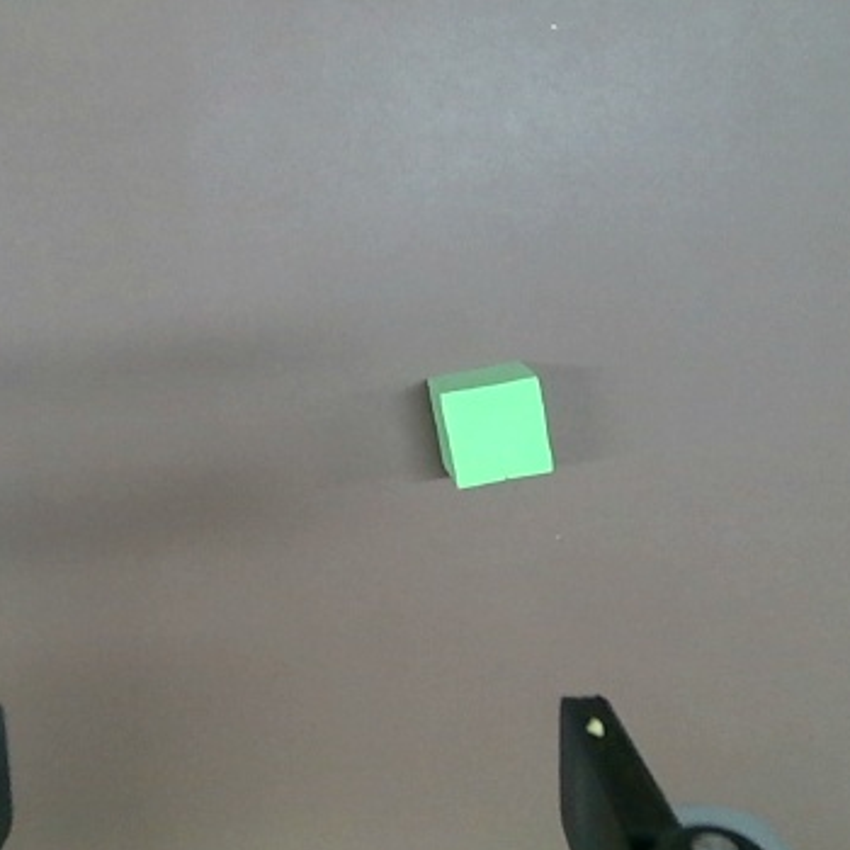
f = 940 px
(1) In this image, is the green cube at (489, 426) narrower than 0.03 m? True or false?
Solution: False.
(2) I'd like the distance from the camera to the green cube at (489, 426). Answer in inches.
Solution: 21.9
